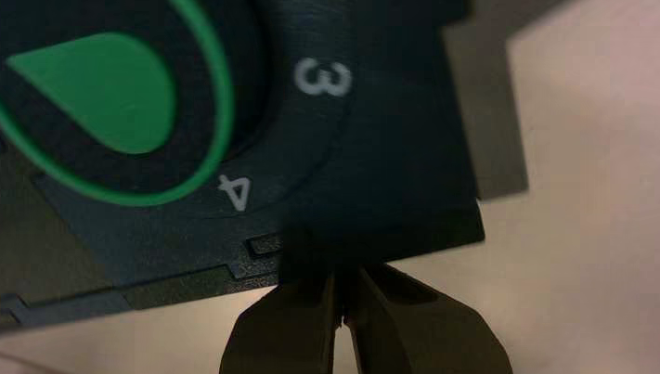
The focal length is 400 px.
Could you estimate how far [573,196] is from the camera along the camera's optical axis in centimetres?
17.9

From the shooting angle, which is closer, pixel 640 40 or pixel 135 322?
pixel 640 40

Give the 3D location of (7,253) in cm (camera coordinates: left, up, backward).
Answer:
(9.7, -2.0, -11.4)

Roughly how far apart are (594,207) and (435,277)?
0.261 feet

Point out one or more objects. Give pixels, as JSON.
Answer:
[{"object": "dial", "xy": [103, 88]}]

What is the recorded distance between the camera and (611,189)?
0.175 metres

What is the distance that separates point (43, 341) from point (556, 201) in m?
0.345

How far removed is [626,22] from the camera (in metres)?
0.146

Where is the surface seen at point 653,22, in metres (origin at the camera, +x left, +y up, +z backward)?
(-0.117, 0.059, -0.146)

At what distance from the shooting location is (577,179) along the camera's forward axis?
0.176 m

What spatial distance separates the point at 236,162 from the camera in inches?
3.49

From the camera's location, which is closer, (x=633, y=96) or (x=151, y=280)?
(x=151, y=280)

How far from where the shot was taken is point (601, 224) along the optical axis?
18.3 cm

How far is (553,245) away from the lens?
0.192 metres

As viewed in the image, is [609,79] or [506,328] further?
[506,328]

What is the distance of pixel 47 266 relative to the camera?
0.375 ft

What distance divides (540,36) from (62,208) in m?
0.171

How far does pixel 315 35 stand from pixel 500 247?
16.1 cm
